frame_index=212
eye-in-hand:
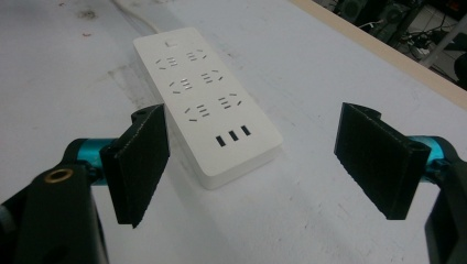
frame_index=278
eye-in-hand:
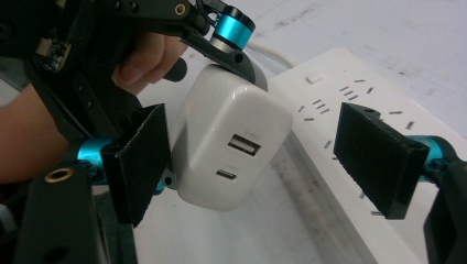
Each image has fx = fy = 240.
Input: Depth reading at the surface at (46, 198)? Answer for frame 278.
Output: I'd say 5.9 centimetres.
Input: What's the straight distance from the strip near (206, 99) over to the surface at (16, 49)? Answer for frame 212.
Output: approx 27.2 centimetres
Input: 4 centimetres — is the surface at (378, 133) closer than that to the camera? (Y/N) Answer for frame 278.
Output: N
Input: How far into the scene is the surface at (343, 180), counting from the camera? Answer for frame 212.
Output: Around 24.9 centimetres.
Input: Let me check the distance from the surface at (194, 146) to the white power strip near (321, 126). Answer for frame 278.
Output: Approximately 11.8 centimetres.
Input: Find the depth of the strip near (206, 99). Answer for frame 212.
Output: About 25.4 centimetres.
